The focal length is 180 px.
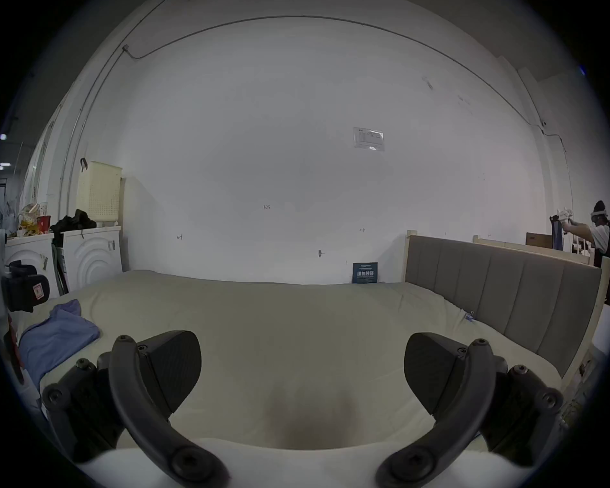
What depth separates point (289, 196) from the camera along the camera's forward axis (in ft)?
3.596

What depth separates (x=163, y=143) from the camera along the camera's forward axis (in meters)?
1.007

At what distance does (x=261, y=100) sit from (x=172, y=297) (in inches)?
53.08

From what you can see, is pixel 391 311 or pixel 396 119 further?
pixel 396 119

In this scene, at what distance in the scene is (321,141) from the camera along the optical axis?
1.065 m

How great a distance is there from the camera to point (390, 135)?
3.509 feet

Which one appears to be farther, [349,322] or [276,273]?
[276,273]

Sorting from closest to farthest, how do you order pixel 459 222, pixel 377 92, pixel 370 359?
1. pixel 370 359
2. pixel 377 92
3. pixel 459 222

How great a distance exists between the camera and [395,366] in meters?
0.364

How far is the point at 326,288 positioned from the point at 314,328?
1.456ft

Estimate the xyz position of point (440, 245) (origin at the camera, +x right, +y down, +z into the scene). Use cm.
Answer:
(68.0, 0.8, 75.5)

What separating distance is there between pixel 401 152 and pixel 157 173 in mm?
1822

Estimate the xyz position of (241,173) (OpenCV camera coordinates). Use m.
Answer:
(-0.407, -0.451, 1.067)

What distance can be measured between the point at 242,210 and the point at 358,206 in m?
0.731

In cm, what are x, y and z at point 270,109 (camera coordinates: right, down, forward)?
(-23.9, -92.3, 102.3)

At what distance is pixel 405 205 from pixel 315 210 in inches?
24.74

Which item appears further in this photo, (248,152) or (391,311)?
(248,152)

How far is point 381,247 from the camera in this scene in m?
1.150

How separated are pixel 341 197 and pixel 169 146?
1348 mm

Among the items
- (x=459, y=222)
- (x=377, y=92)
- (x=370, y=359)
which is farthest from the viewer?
(x=459, y=222)

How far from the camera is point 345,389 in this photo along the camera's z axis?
1.025 feet

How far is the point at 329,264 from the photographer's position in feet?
3.766

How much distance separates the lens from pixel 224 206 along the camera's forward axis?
108.4cm
